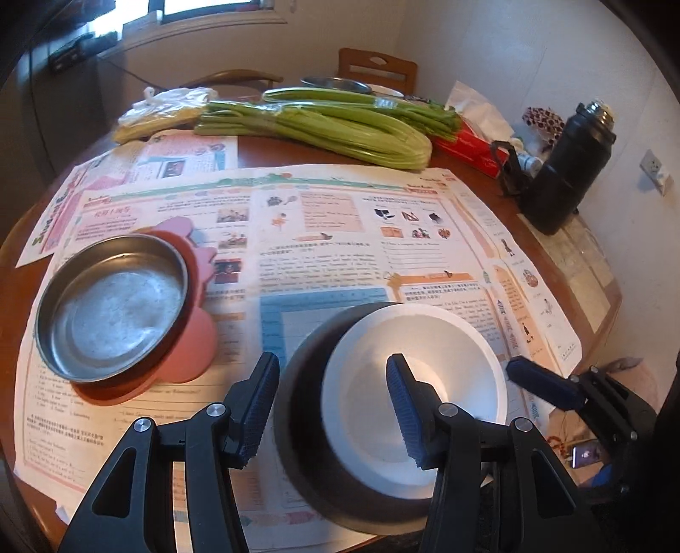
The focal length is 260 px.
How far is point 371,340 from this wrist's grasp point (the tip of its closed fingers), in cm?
2.3

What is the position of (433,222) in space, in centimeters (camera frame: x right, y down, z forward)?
(12.1, -8.5, 30.1)

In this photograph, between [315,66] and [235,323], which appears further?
[315,66]

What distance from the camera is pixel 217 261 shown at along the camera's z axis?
21.8 centimetres

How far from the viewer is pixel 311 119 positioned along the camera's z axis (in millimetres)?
326

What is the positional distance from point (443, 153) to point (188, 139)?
481mm

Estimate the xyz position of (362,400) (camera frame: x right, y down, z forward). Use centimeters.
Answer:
(1.5, 6.0, 13.5)

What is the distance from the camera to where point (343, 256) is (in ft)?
0.790

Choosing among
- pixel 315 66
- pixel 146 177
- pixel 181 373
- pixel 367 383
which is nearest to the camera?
pixel 181 373

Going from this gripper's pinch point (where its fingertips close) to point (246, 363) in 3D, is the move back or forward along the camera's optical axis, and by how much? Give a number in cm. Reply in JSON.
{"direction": "forward", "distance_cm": 4.3}

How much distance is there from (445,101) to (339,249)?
1137 mm

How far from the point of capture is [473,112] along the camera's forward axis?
38.1cm

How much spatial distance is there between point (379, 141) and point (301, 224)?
192mm

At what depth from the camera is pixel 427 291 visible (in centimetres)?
23.6

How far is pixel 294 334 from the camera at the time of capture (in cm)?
19.1

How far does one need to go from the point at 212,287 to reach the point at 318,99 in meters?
0.424

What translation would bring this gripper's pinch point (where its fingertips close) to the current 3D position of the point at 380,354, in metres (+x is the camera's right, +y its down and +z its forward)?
(0.026, 0.002, 0.015)

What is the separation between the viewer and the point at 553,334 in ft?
0.791

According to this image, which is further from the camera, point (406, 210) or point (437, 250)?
point (406, 210)

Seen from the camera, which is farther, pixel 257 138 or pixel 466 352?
pixel 257 138

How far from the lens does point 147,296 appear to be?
163mm

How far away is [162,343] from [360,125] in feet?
1.239

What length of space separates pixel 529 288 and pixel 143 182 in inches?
21.06

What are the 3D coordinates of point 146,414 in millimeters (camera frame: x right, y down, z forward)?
(-134, 88, 136)

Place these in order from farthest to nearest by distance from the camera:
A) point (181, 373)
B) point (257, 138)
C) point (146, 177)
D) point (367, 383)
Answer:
point (257, 138) > point (146, 177) > point (367, 383) > point (181, 373)

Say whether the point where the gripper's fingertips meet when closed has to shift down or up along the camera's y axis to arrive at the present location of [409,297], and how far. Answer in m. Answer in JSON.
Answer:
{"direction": "up", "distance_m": 0.029}

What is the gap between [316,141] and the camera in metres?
0.346
